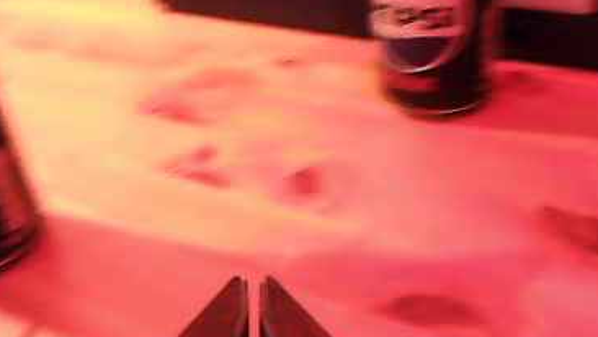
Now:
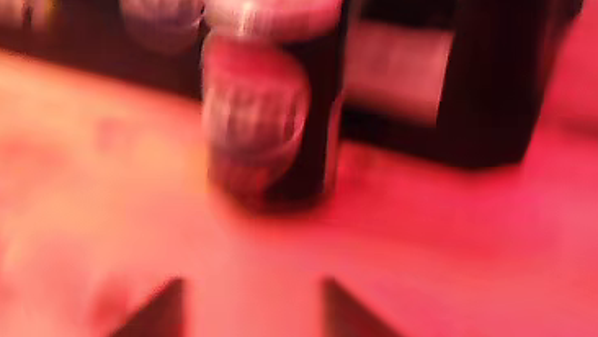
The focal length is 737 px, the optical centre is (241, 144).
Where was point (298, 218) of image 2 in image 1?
[461, 119]
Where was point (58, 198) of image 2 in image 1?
[253, 116]
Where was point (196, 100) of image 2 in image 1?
[362, 35]
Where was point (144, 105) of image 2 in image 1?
[318, 44]
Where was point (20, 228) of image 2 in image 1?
[226, 138]
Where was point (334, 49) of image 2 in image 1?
out of view
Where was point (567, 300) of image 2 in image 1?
out of view
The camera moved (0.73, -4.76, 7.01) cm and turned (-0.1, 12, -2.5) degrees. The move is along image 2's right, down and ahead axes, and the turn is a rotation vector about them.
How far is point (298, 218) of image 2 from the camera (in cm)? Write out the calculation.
Same point in image 1: (461, 119)
Lens distortion: small
Without the rotation = (461, 119) rotated by (0.1, -12, 2.5) degrees = (301, 125)
Shift in y = 125 − 218 = -93 px
Pixels from centre = 125 − 144 = -19 px
Depth = (focal length × move down − pixels from centre × move ahead) ÷ shift = (737 × (-4.76) − (-19) × 7.01) ÷ (-93) = (-3508.12 − (-133.19)) ÷ (-93) = -3374.93 ÷ (-93) = 36.3 cm
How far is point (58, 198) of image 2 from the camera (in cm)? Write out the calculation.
Same point in image 1: (253, 116)
Lens distortion: small
Without the rotation = (253, 116) rotated by (0.1, -12, 2.5) degrees = (98, 111)
Shift in y = 111 − 198 = -87 px
Pixels from centre = 111 − 144 = -33 px
Depth = (focal length × move down − pixels from centre × move ahead) ÷ shift = (737 × (-4.76) − (-33) × 7.01) ÷ (-87) = (-3508.12 − (-231.33)) ÷ (-87) = -3276.79 ÷ (-87) = 37.7 cm
